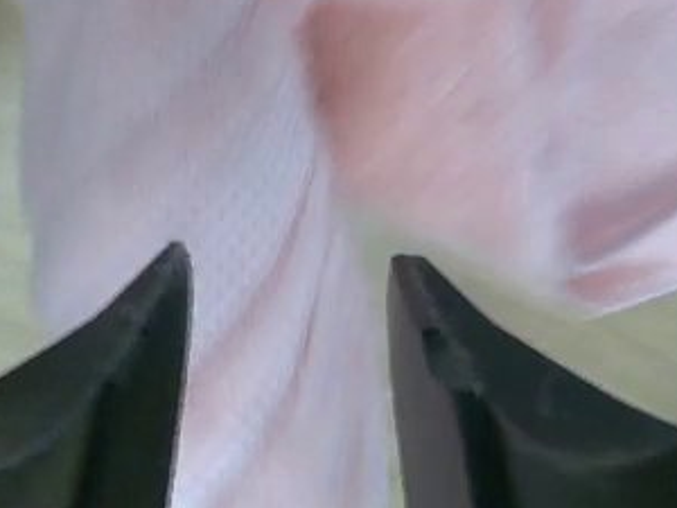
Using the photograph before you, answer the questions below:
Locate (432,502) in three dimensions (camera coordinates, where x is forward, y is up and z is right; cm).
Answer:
(10.4, -2.8, 1.1)

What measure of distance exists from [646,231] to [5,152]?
0.237m

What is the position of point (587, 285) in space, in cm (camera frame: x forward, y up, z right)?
(35.3, -1.2, 9.7)

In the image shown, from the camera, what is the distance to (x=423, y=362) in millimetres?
105

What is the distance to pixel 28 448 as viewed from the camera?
0.069m

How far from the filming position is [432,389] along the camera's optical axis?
0.325 ft

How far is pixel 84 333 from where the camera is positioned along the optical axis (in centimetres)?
10.6

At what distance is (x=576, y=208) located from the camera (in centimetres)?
32.9

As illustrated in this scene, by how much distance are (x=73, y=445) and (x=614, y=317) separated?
32.6 centimetres

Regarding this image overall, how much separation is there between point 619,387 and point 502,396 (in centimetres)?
32.5

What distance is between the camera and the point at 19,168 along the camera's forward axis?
0.260 m

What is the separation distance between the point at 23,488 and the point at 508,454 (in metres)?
0.034

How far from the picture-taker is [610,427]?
76mm

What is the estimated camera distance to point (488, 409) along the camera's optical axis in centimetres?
8.3

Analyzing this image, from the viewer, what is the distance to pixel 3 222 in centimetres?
27.9

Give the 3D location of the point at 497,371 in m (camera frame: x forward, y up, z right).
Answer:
(0.094, -0.012, 0.016)
